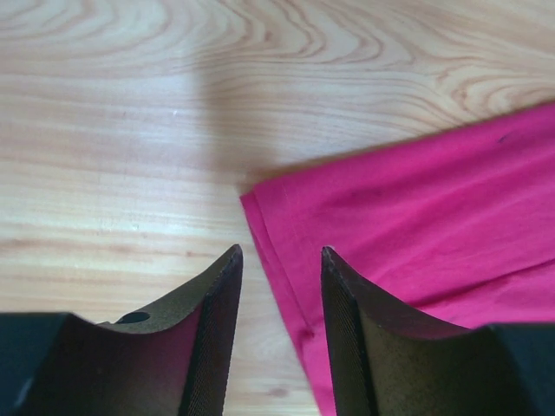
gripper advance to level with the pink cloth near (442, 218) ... 2 in
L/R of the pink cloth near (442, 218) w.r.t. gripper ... right
